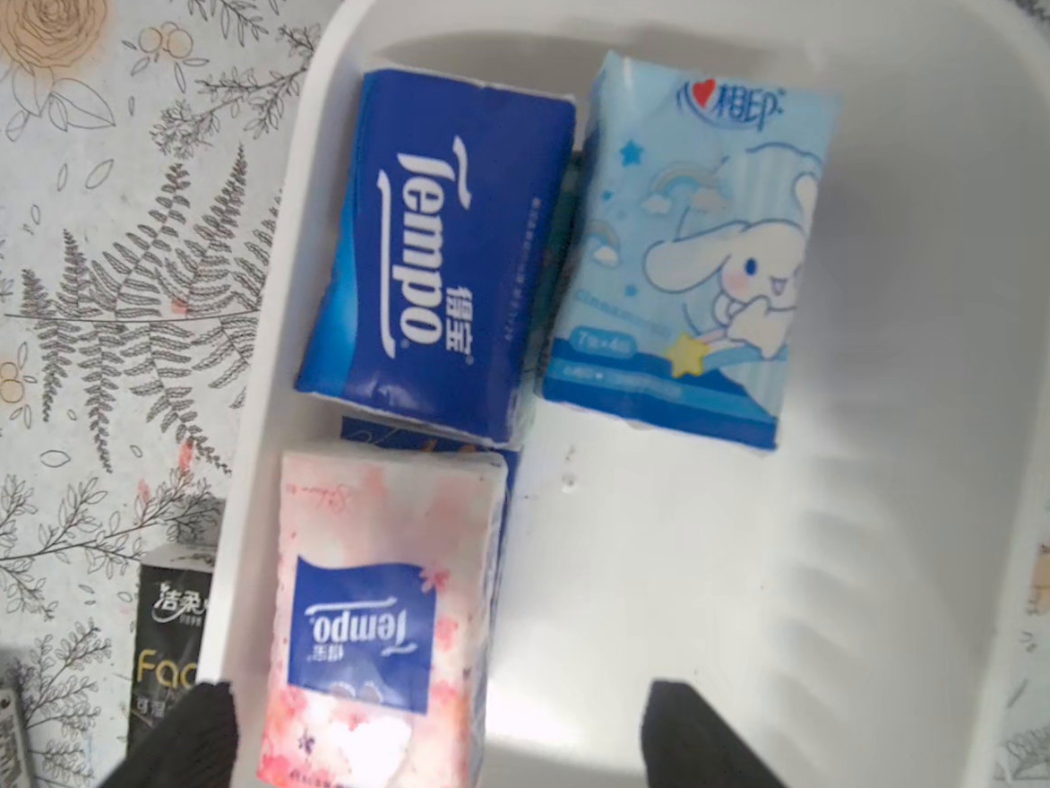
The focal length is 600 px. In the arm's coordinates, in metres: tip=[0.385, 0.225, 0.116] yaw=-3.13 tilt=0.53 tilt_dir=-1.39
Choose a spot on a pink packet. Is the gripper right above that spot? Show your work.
Pink packet: at (378, 635)
Spot straight below the gripper: (457, 635)
Error right in the image ≈ -0.017 m
Error up in the image ≈ -0.001 m
Image right, in the arm's axes = (cos(yaw), sin(yaw)) = (cos(-3.13), sin(-3.13)) = (-1.000, -0.012)
Image up, in the arm's axes = (-sin(yaw), cos(yaw)) = (0.012, -1.000)
Move = error right · image right + error up · image up = -0.017 · (-1.000, -0.012) + (-0.001) · (0.012, -1.000) = (0.017, 0.001) m
Goal = tip + move = (0.385, 0.225) + (0.017, 0.001) = (0.402, 0.226) m
Distance to move = √(0.017² + 0.001²) = 0.017 m
Lined up (within 0.02 m)? 0.017 < 0.02, so yes
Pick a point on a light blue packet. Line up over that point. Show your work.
Light blue packet: at (694, 245)
Spot straight below the gripper: (457, 635)
Error right in the image ≈ 0.049 m
Error up in the image ≈ 0.077 m
Image right, in the arm's axes = (cos(yaw), sin(yaw)) = (cos(-3.13), sin(-3.13)) = (-1.000, -0.012)
Image up, in the arm's axes = (-sin(yaw), cos(yaw)) = (0.012, -1.000)
Move = error right · image right + error up · image up = 0.049 · (-1.000, -0.012) + 0.077 · (0.012, -1.000) = (-0.048, -0.078) m
Goal = tip + move = (0.385, 0.225) + (-0.048, -0.078) = (0.337, 0.147) m
Distance to move = √((-0.048)² + (-0.078)²) = 0.092 m
Already lined up (within 0.02 m)? 0.092 ≥ 0.02, so no
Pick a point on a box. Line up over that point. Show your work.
Box: at (797, 579)
Spot straight below the gripper: (457, 635)
Error right in the image ≈ 0.098 m
Error up in the image ≈ -0.002 m
Image right, in the arm's axes = (cos(yaw), sin(yaw)) = (cos(-3.13), sin(-3.13)) = (-1.000, -0.012)
Image up, in the arm's axes = (-sin(yaw), cos(yaw)) = (0.012, -1.000)
Move = error right · image right + error up · image up = 0.098 · (-1.000, -0.012) + (-0.002) · (0.012, -1.000) = (-0.098, 0.001) m
Goal = tip + move = (0.385, 0.225) + (-0.098, 0.001) = (0.287, 0.226) m
Distance to move = √((-0.098)² + 0.001²) = 0.098 m
Already lined up (within 0.02 m)? 0.098 ≥ 0.02, so no
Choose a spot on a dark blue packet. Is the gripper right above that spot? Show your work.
Dark blue packet: at (439, 254)
Spot straight below the gripper: (457, 635)
Error right in the image ≈ -0.004 m
Error up in the image ≈ 0.077 m
Image right, in the arm's axes = (cos(yaw), sin(yaw)) = (cos(-3.13), sin(-3.13)) = (-1.000, -0.012)
Image up, in the arm's axes = (-sin(yaw), cos(yaw)) = (0.012, -1.000)
Move = error right · image right + error up · image up = -0.004 · (-1.000, -0.012) + 0.077 · (0.012, -1.000) = (0.005, -0.077) m
Goal = tip + move = (0.385, 0.225) + (0.005, -0.077) = (0.390, 0.148) m
Distance to move = √(0.005² + (-0.077)²) = 0.077 m
Lined up (within 0.02 m)? 0.077 ≥ 0.02, so no
